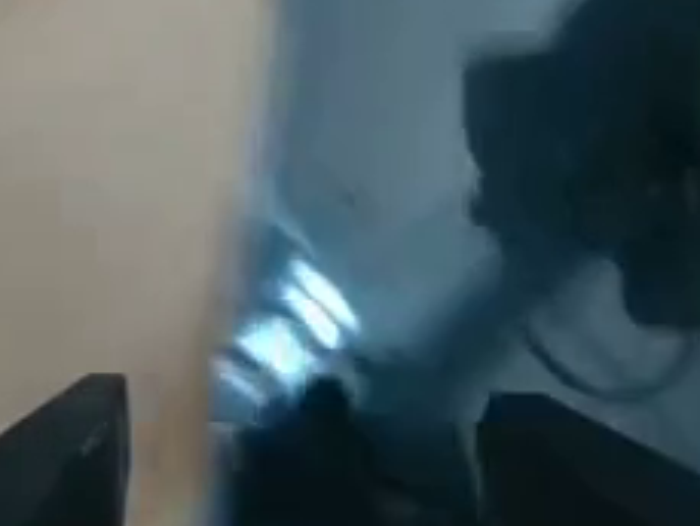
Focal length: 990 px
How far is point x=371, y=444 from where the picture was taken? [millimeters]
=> Somewhere near 155 millimeters.
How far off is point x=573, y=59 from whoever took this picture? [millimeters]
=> 175 millimeters, roughly.
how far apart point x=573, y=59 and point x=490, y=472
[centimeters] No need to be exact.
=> Approximately 9 centimeters.
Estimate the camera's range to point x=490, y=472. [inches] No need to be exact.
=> Close to 4 inches.
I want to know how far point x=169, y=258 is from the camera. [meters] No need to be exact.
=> Around 0.15 meters.
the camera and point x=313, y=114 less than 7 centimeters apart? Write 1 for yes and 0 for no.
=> 0
